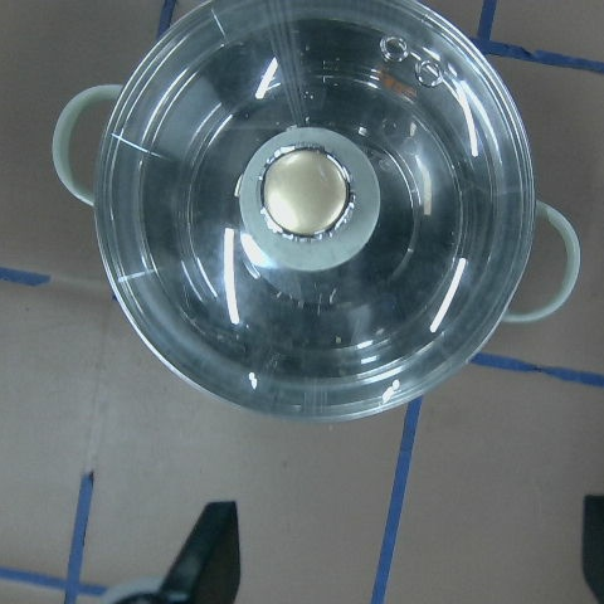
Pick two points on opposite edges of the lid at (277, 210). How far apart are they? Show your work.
True size ≈ 24.0 cm
Opposite edges: (96, 210), (532, 210)
Size in pixels = 532 - 96 = 436 px
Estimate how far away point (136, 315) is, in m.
0.324
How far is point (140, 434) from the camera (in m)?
0.464
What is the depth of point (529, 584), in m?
0.471
